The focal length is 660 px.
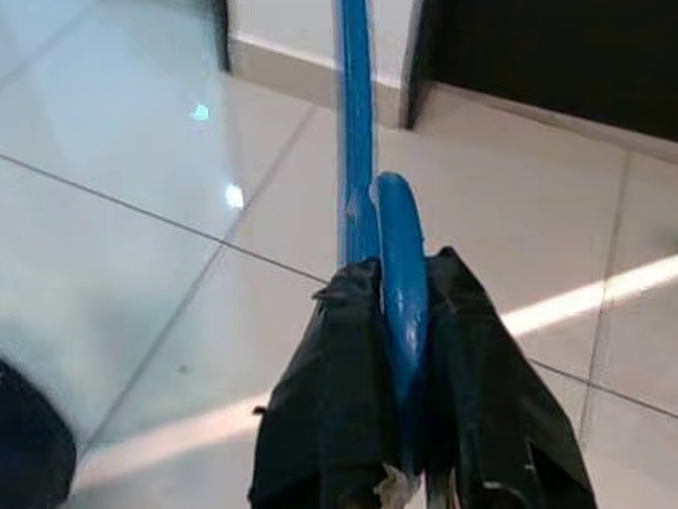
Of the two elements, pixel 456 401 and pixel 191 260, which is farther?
pixel 191 260

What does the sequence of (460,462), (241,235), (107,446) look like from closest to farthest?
(460,462)
(107,446)
(241,235)

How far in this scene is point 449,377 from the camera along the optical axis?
73 millimetres

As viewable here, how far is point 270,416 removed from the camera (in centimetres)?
7.4

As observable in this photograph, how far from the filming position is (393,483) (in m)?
0.06

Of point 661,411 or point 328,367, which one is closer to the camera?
point 328,367

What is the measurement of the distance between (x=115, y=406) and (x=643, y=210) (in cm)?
88.5

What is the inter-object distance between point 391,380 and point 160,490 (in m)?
0.82

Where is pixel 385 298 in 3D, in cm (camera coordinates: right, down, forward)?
(0.6, 0.5, 8.4)

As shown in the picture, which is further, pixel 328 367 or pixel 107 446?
pixel 107 446

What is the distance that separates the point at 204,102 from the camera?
3.858 feet

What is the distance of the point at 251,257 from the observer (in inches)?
39.19

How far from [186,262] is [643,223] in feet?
2.45

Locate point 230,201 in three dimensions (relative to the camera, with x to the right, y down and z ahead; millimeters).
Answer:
(-177, -87, 1052)

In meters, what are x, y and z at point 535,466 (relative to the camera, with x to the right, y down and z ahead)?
(0.019, 0.020, 0.066)

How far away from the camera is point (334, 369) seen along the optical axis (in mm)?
70

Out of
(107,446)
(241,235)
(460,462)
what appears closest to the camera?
(460,462)

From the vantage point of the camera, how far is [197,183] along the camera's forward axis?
1069 millimetres

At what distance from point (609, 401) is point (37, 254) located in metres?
0.84

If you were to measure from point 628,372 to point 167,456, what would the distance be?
2.081ft

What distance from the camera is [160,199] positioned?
104.4cm

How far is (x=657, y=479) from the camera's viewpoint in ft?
2.82

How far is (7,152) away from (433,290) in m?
1.16
